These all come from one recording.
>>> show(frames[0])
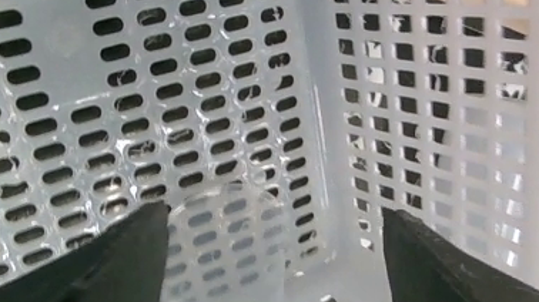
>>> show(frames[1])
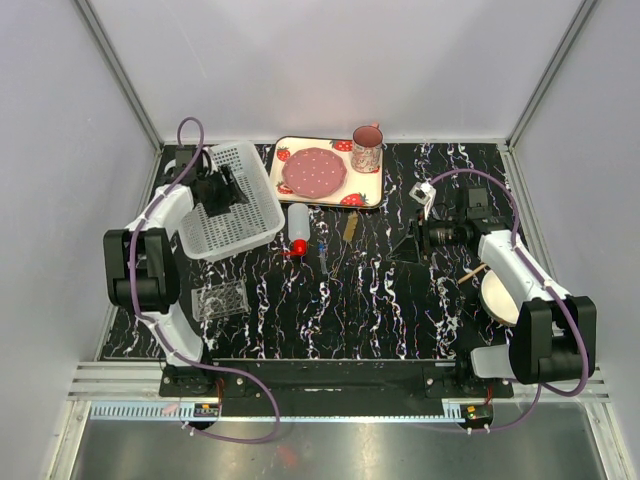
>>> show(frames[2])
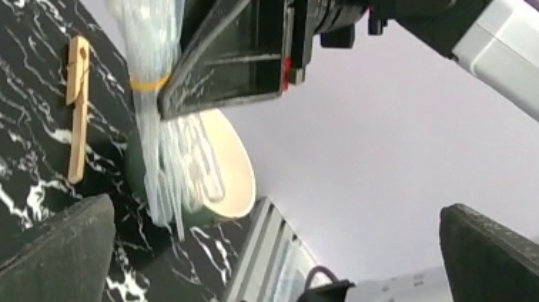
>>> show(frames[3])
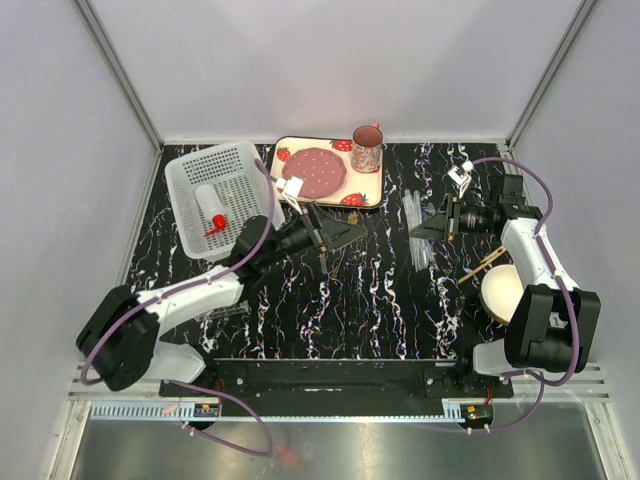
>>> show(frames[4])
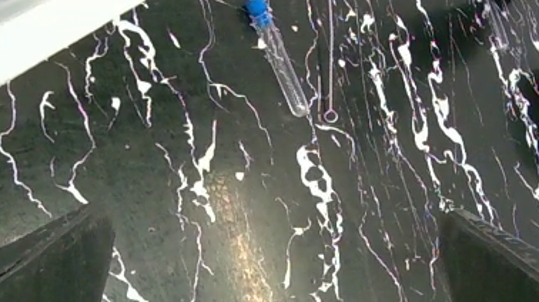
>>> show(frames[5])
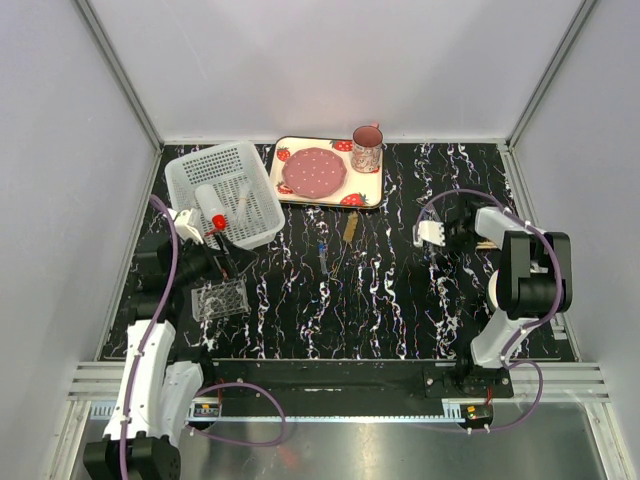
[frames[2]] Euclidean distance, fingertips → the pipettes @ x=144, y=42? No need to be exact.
13 cm
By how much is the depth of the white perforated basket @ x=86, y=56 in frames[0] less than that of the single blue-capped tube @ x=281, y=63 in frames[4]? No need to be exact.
21 cm
